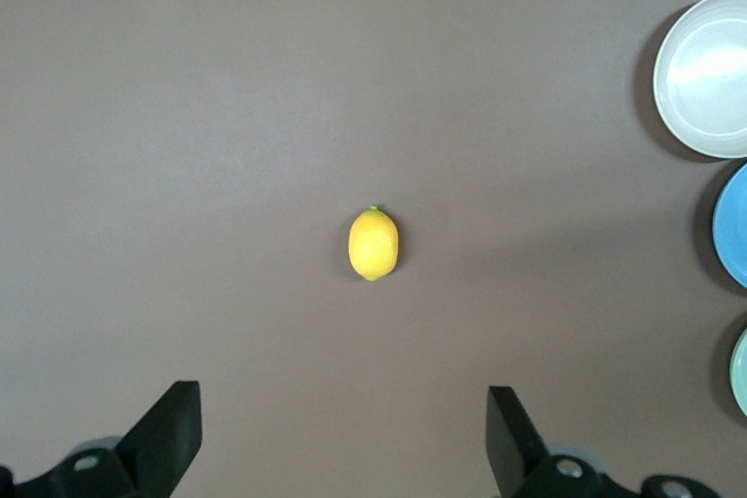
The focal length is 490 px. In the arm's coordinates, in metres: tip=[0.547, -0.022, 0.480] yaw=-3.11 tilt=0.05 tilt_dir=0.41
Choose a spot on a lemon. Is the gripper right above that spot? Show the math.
Lemon: pixel (373, 233)
Spot straight below the gripper: (383, 240)
Error right in the picture ≈ -0.013 m
Error up in the picture ≈ 0.008 m
Picture right, in the arm's axes = (cos(yaw), sin(yaw)) = (cos(-3.11), sin(-3.11)) = (-1.000, -0.032)
Picture up, in the arm's axes = (-sin(yaw), cos(yaw)) = (0.032, -1.000)
Move = error right * picture right + error up * picture up = -0.013 * (-1.000, -0.032) + 0.008 * (0.032, -1.000) = (0.013, -0.008) m
New position = tip + move = (0.547, -0.022) + (0.013, -0.008) = (0.560, -0.030) m
Length of the move = sqrt(0.013^2 + (-0.008)^2) = 0.015 m
Lined up (within 0.02 m)? 0.015 < 0.02, so yes
